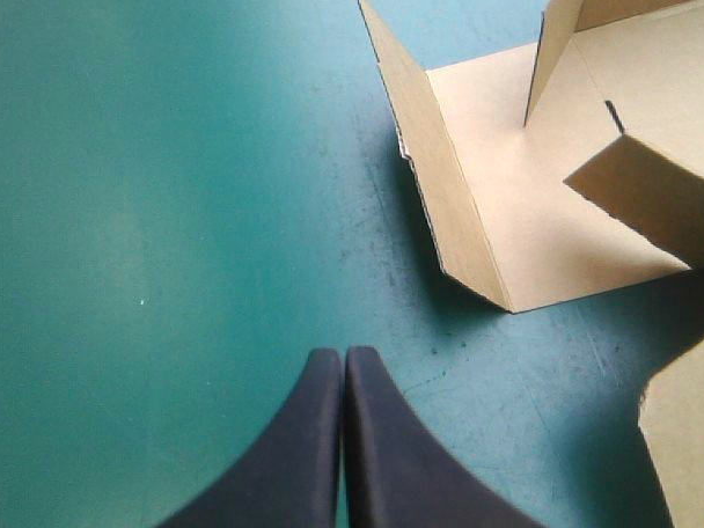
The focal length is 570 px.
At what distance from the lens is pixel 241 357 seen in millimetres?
337

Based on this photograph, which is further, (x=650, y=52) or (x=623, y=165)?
(x=650, y=52)

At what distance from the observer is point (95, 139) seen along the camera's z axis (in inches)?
16.18

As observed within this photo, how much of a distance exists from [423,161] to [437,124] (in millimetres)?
77

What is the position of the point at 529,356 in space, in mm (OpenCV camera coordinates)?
(97, 50, 318)

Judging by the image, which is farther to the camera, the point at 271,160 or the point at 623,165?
the point at 271,160

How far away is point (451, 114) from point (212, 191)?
0.549 ft

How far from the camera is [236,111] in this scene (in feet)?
1.331

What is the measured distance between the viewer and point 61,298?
0.365m

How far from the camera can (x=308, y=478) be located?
0.238 ft

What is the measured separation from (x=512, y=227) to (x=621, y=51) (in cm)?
14.6

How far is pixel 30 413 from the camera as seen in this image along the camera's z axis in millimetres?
338

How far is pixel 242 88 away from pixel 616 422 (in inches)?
12.58

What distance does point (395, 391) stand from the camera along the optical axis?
9.6cm

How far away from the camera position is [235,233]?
1.207ft

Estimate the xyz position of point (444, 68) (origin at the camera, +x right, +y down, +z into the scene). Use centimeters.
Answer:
(6.4, -13.5, 39.4)

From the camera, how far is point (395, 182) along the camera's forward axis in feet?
1.208

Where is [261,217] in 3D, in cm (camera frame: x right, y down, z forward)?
(-5.9, -3.1, 37.0)

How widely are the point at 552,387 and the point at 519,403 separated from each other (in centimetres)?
2.0

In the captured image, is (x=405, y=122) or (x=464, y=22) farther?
(x=464, y=22)

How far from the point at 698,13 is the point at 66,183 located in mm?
441
